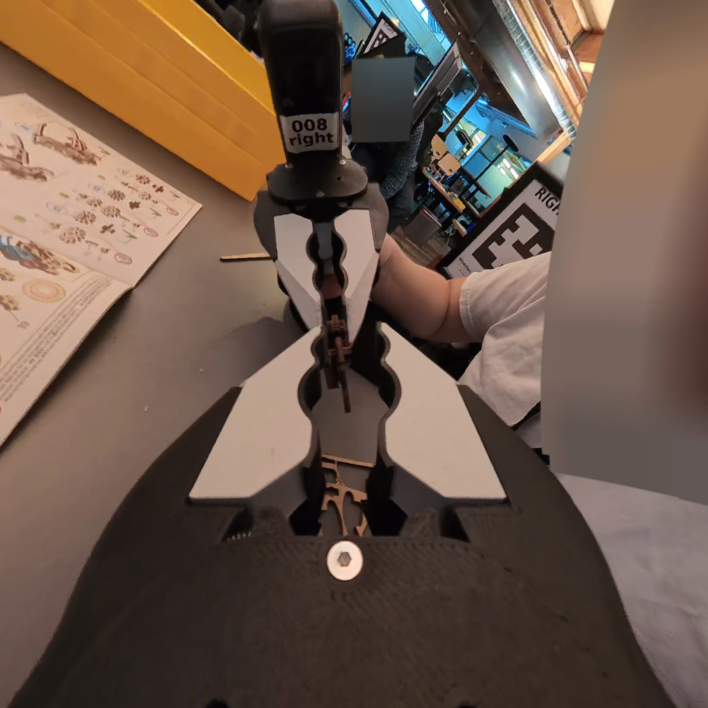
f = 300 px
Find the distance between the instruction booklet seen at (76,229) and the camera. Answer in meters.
0.199 meters

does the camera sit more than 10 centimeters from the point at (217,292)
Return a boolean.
true

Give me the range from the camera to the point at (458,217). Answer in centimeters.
455.2 centimeters

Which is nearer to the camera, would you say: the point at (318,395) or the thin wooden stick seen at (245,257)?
the point at (318,395)

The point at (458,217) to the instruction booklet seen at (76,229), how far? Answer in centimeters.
511.5 centimeters

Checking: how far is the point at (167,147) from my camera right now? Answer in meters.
0.328 meters

